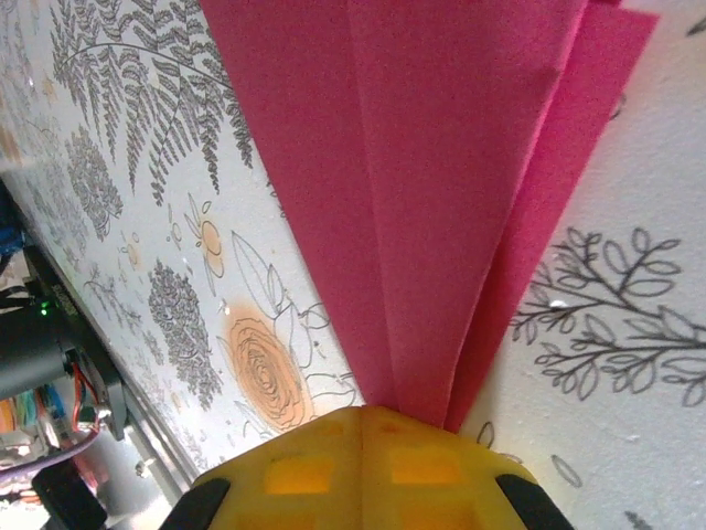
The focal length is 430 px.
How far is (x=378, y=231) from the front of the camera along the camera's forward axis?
0.249 ft

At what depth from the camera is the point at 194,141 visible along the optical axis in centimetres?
11.7

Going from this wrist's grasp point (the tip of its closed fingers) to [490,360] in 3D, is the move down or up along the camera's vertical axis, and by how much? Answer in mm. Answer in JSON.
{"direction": "up", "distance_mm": 21}

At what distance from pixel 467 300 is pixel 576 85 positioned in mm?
33

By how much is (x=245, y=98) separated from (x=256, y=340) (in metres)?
0.066

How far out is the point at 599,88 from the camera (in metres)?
0.047

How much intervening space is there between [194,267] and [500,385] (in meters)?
0.107

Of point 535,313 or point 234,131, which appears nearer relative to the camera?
point 535,313

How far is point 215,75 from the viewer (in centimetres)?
10.1

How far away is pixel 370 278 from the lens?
0.267ft

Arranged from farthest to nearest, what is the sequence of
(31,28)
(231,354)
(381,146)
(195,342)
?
(31,28) > (195,342) > (231,354) > (381,146)

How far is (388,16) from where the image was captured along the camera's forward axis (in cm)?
6.2

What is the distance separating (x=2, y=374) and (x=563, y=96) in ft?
1.254

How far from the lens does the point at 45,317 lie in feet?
1.061

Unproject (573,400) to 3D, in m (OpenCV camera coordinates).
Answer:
(0.031, 0.019, 0.061)

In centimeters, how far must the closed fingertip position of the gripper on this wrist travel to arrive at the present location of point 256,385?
5.2

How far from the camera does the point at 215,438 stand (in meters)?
0.179

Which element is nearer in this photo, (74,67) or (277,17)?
(277,17)

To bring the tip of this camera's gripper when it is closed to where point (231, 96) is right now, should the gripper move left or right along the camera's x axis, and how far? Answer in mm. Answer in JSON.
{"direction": "left", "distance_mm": 30}

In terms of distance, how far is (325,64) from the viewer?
74mm

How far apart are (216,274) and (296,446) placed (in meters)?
0.073

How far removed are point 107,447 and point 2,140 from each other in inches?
11.71

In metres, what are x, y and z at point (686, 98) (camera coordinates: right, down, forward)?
(0.033, -0.017, 0.043)

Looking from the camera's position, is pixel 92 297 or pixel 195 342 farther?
pixel 92 297

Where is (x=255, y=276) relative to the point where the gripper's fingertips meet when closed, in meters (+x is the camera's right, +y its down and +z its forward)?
(-0.028, -0.032, 0.022)

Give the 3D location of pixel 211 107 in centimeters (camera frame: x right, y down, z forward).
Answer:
(-3.6, -3.9, 10.6)

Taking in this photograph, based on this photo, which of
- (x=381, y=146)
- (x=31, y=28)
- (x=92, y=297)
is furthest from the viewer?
(x=92, y=297)
